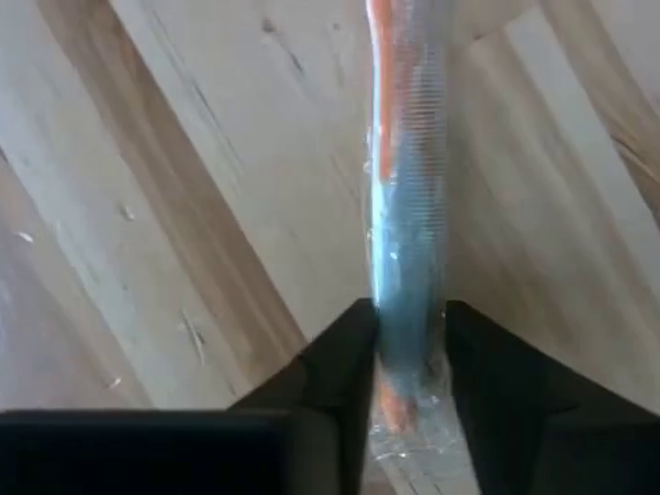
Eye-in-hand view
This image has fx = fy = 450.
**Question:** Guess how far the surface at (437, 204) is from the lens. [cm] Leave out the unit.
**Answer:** 10.2

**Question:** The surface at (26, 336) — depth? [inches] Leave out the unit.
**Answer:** 4.9

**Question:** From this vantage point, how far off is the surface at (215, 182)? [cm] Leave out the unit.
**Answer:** 11.3

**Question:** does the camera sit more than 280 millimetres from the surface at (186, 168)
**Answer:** No.

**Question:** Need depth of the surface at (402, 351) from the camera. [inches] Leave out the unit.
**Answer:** 4.0

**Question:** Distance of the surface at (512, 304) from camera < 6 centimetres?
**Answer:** No.

